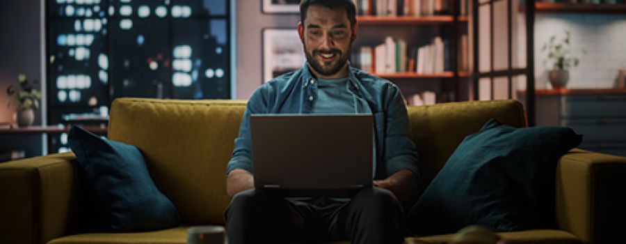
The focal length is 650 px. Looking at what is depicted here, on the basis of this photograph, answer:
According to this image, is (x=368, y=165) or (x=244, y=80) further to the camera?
(x=244, y=80)

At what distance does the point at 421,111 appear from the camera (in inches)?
92.0

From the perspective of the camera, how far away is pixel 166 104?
2424 millimetres

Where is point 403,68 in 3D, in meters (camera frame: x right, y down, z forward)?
(0.77, -0.46, 5.57)

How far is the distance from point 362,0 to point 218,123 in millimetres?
3382

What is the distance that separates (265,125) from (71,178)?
2.71ft

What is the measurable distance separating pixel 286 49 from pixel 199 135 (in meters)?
3.80

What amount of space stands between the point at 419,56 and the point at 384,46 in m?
0.31

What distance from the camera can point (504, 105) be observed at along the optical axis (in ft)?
7.52

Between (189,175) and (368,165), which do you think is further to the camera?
(189,175)

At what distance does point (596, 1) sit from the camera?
5.23m

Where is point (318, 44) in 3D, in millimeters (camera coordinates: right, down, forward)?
(17, -258, 2150)

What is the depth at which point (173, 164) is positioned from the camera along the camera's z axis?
230cm

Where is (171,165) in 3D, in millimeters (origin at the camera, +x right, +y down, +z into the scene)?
(-504, 155, 2303)

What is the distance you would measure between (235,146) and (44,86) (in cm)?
490

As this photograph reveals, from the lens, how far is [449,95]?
5703 mm

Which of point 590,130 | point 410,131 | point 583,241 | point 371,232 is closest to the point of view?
point 371,232

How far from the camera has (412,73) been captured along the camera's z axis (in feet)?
18.1

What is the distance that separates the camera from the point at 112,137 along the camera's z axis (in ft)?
7.82

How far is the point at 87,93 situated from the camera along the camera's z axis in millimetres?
27000

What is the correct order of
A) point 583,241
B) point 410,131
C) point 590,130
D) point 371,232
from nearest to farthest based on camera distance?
point 371,232, point 583,241, point 410,131, point 590,130

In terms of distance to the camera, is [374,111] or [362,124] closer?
[362,124]

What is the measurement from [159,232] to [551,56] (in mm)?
4363
